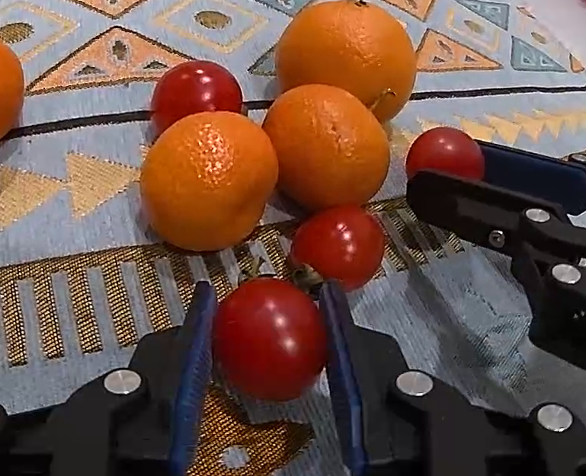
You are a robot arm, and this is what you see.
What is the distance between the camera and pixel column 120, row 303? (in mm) about 128 millimetres
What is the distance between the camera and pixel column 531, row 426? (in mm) about 69 millimetres
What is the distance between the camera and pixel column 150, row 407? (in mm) about 76 millimetres
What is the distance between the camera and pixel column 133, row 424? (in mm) about 72 millimetres
